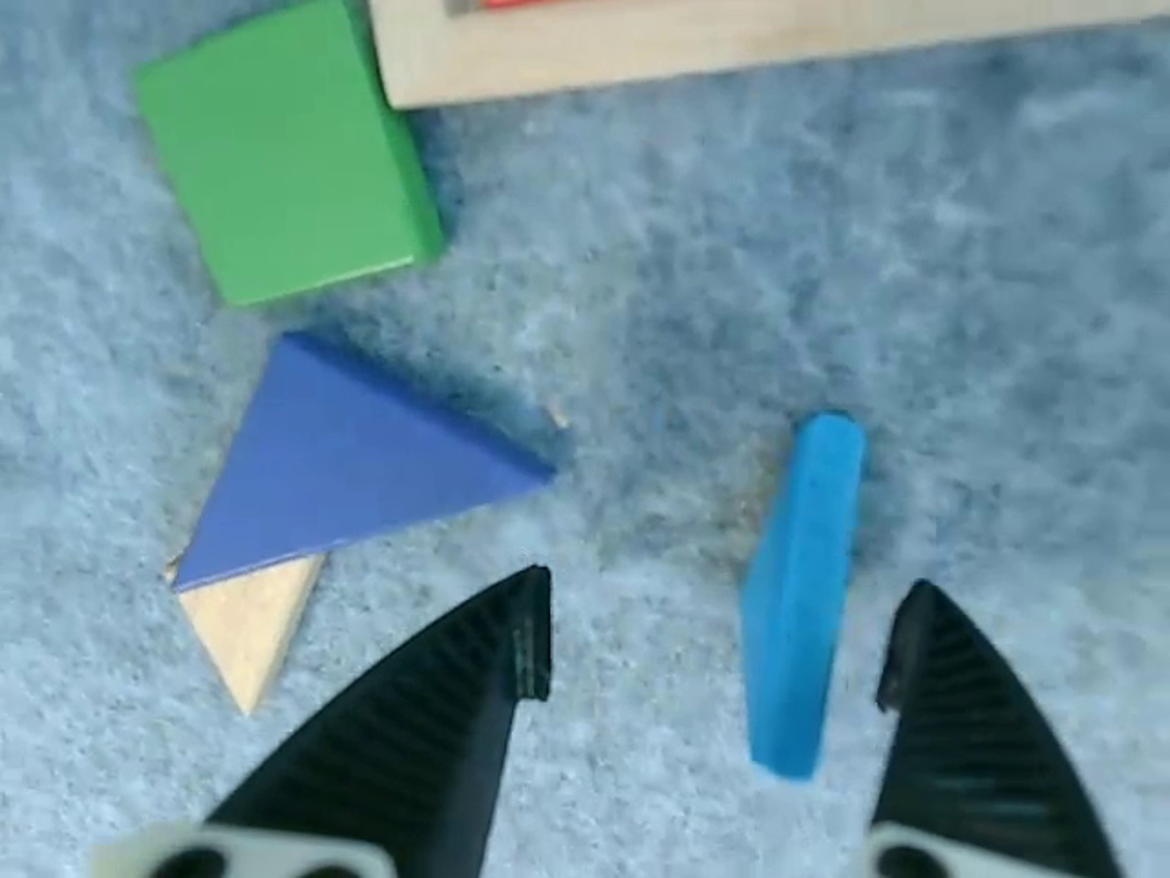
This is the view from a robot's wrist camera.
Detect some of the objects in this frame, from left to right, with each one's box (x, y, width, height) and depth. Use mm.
1. green block: [135, 0, 309, 305]; 112 mm
2. dark blue triangle block: [176, 333, 378, 258]; 128 mm
3. natural wood triangle block: [179, 554, 146, 159]; 149 mm
4. wooden tray: [371, 0, 799, 108]; 104 mm
5. light blue block: [742, 413, 125, 366]; 106 mm

